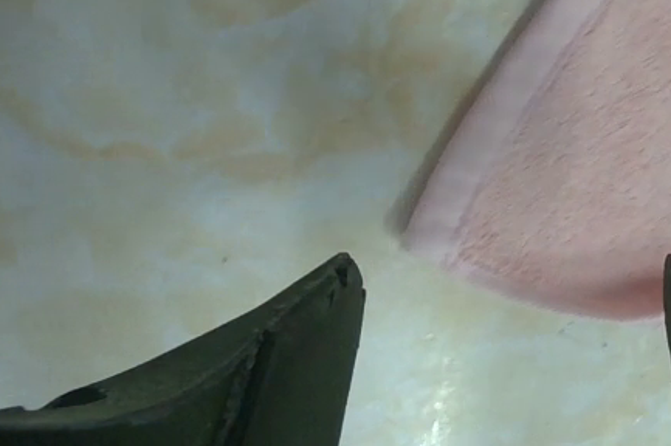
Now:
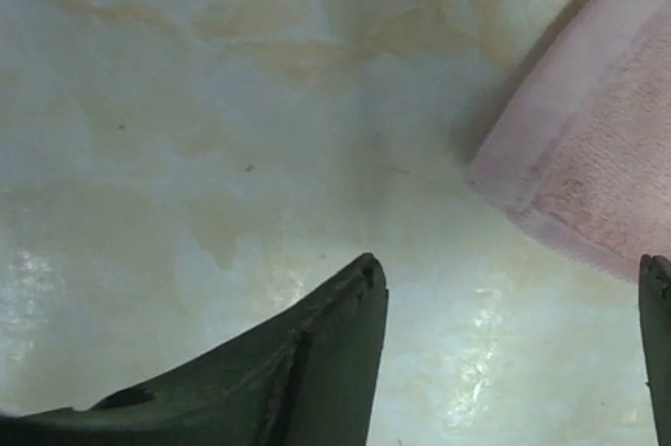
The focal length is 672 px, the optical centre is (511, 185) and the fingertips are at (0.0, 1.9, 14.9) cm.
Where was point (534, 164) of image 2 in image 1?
[455, 225]
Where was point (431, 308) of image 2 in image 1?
[388, 358]
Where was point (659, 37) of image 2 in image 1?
[537, 115]
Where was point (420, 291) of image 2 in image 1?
[377, 344]
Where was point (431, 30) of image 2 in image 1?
[360, 132]
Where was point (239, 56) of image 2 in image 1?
[210, 171]
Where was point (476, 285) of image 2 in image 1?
[423, 333]
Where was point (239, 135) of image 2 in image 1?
[214, 234]
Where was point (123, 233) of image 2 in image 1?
[120, 329]
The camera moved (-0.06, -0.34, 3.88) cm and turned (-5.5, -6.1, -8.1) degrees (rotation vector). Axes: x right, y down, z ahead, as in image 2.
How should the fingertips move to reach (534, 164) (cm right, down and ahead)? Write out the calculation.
Same point in image 1: (455, 225)
Lens distortion: small
With the camera's turn undone = (455, 225) rotated by (5.5, 6.1, 8.1) degrees = (526, 157)
Shift in x = 526 − 534 = -8 px, too small to triangulate
Depth by eye ≈ 15.9 cm
Right of the camera = (x − centre x) × depth ÷ focal length = (534 − 511) × 15.9 ÷ 672 = 0.5 cm
Down from the camera = (y − centre y) × depth ÷ focal length = (164 − 185) × 15.9 ÷ 672 = -0.5 cm
From the fingertips = (right, down, depth) − fingertips = (0.5, -0.5, 15.9) − (0.0, 1.9, 14.9) = (0.5, -2.4, 1.0) cm
Would closing now pinch that exact spot? no
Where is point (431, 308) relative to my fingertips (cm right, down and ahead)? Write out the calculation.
Same point in image 1: (388, 358)
Lens distortion: small
With the camera's turn undone = (388, 358) rotated by (5.5, 6.1, 8.1) degrees = (444, 275)
Shift in y = 275 − 308 = -33 px
Pixels from centre = 275 − 185 = 90 px
Depth = (focal length × move down − pixels from centre × move ahead) ÷ shift = (672 × (-0.34) − 90 × 3.88) ÷ (-33) = (-228.48 − 349.2) ÷ (-33) = -577.68 ÷ (-33) = 17.5 cm
Right of the camera = (x − centre x) × depth ÷ focal length = (431 − 511) × 17.5 ÷ 672 = -2.1 cm
Down from the camera = (y − centre y) × depth ÷ focal length = (308 − 185) × 17.5 ÷ 672 = 3.2 cm
From the fingertips = (right, down, depth) − fingertips = (-2.1, 3.2, 17.5) − (0.0, 1.9, 14.9) = (-2.1, 1.3, 2.6) cm
Would closing now pinch that exact spot? no
